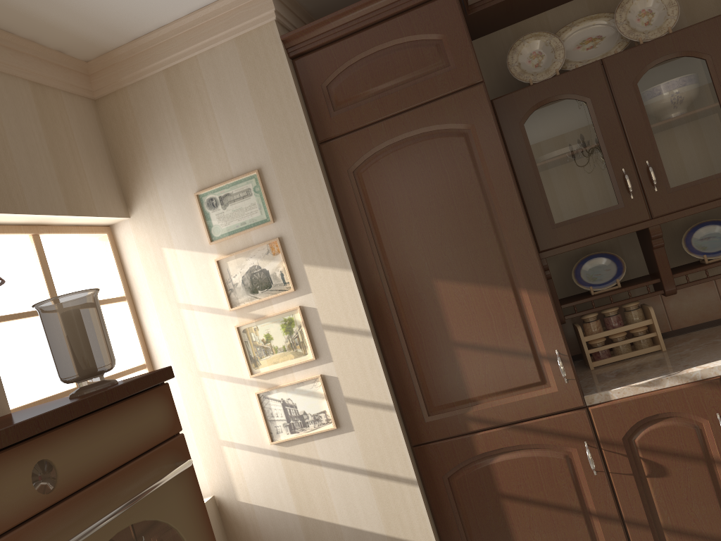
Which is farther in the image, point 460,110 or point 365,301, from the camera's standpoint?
point 365,301

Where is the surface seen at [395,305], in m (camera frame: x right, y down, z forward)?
(0.12, 0.12, 2.18)

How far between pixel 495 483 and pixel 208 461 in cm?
106

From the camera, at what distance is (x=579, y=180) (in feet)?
7.48

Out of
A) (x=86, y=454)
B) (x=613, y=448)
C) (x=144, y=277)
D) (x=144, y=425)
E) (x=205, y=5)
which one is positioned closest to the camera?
(x=86, y=454)

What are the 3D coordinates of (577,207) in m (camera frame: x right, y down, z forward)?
(0.79, -0.23, 2.29)

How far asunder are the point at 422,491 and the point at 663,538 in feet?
2.56

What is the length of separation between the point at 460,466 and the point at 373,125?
1.21m

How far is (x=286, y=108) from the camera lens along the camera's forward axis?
220 cm

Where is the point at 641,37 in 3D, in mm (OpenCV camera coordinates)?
(1019, -843, 2263)

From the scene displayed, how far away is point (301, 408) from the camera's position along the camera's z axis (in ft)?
7.37

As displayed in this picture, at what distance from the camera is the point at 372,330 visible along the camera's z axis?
7.15 ft

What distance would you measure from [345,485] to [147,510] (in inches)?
40.8

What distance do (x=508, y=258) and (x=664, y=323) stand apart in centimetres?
88

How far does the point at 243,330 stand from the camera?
7.51 ft

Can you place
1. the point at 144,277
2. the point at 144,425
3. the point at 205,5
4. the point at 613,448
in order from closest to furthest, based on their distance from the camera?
the point at 144,425 < the point at 613,448 < the point at 205,5 < the point at 144,277

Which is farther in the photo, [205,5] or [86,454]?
[205,5]

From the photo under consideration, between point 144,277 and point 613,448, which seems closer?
point 613,448

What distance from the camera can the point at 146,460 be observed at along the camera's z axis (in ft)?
4.41

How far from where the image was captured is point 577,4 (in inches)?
99.1

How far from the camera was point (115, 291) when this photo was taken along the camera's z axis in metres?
2.39

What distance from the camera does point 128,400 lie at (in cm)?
135

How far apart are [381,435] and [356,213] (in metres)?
0.78
